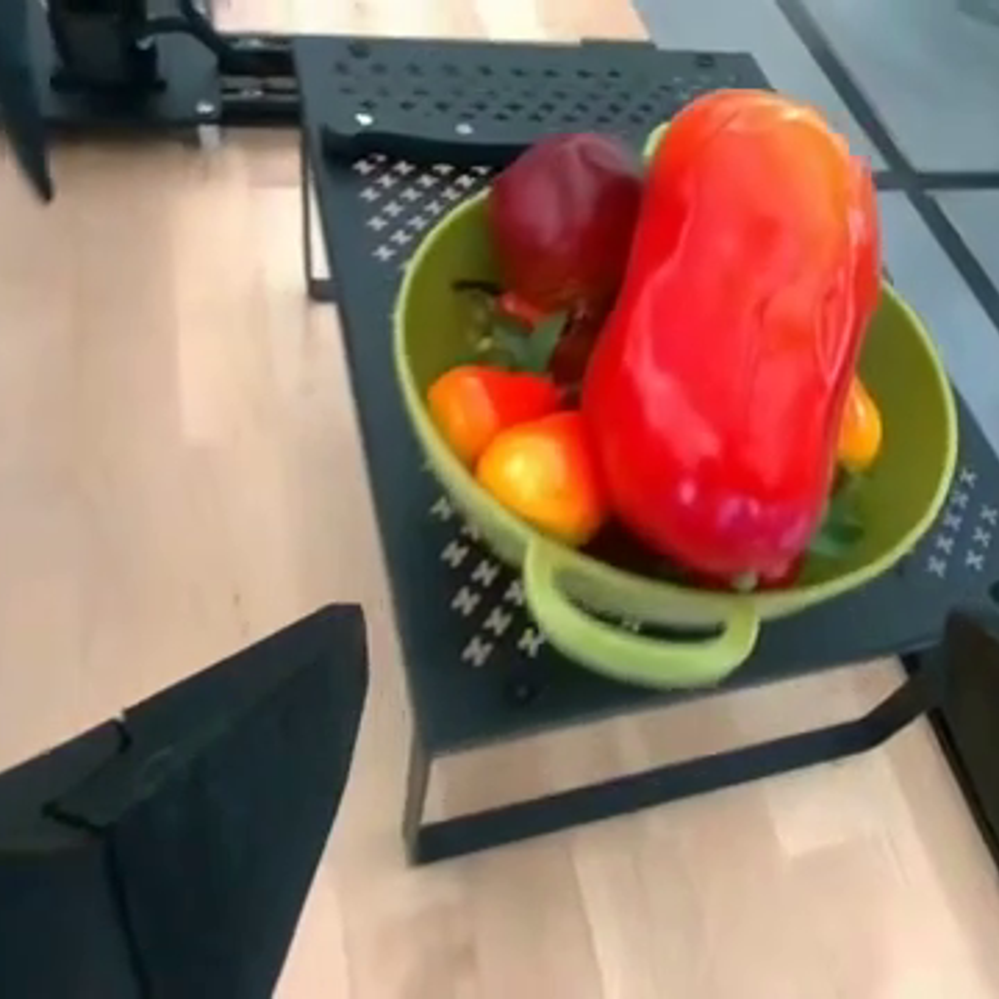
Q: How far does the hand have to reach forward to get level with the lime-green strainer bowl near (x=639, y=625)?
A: about 3.2 inches
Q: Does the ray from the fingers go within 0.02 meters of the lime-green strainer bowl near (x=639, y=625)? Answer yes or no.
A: no
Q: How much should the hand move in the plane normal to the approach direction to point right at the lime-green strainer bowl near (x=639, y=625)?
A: right by 0.1 inches, then down by 1.6 inches
